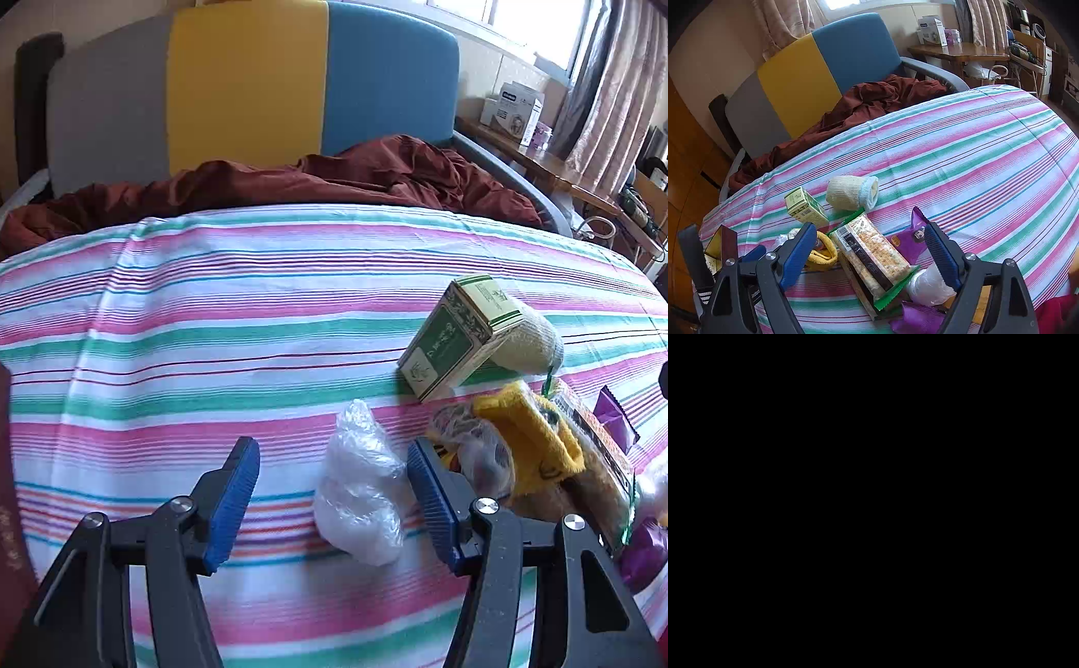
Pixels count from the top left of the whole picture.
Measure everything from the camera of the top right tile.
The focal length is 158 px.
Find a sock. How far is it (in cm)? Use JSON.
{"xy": [853, 191], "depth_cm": 20.7}
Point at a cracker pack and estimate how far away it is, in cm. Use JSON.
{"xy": [873, 254], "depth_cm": 15.2}
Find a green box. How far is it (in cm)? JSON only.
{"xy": [805, 207], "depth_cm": 18.9}
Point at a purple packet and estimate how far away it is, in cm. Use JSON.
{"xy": [909, 239], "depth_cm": 15.7}
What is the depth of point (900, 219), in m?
0.206
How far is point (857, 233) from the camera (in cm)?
17.3
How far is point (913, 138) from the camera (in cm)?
28.4
